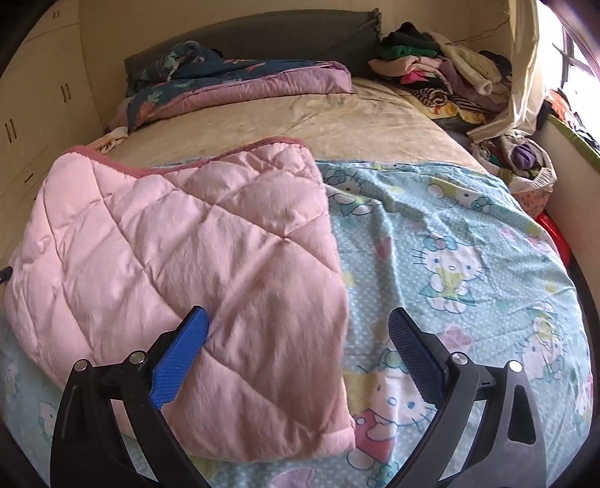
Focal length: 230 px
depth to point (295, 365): 10 cm
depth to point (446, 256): 23 cm
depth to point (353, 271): 23 cm
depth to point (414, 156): 41 cm
